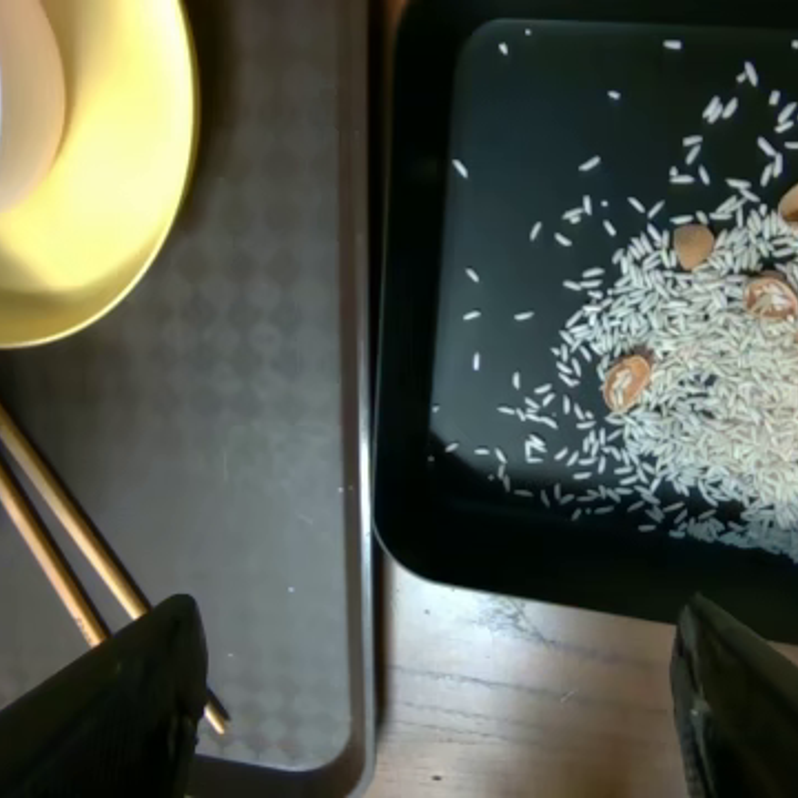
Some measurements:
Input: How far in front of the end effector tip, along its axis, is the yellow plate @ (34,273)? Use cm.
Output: 19.6
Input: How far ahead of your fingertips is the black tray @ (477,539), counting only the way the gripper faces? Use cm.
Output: 14.5
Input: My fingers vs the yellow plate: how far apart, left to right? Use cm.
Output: left: 15.3
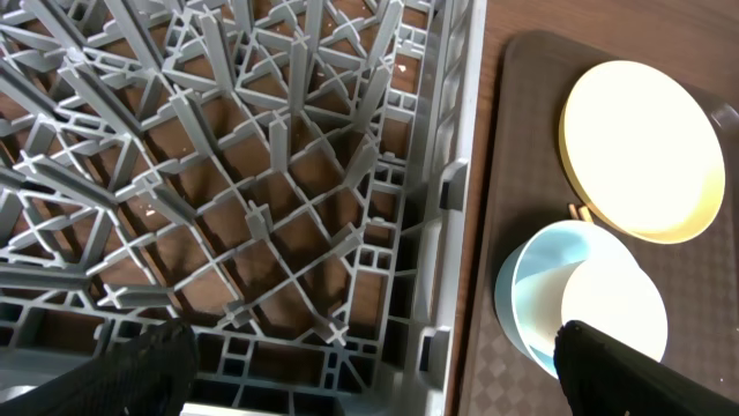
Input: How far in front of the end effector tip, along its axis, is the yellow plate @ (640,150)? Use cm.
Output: 29.3
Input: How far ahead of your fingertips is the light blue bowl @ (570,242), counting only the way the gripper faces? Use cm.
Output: 19.0
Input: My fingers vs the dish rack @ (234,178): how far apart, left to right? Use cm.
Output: left: 10.4
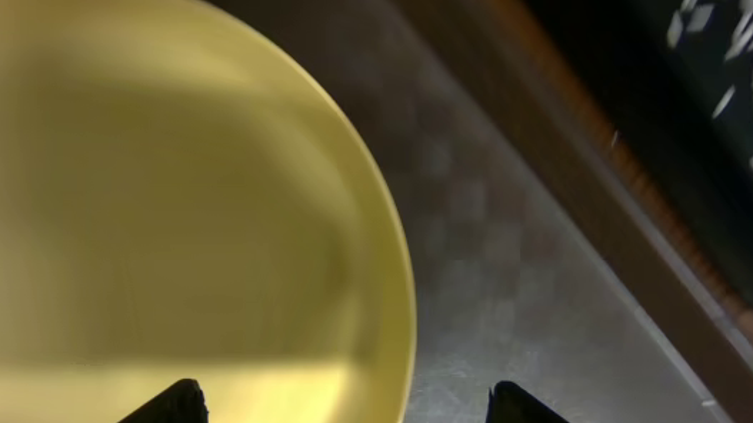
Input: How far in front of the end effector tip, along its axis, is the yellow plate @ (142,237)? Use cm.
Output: 5.9
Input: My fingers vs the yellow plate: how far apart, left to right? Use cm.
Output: left: 6.1
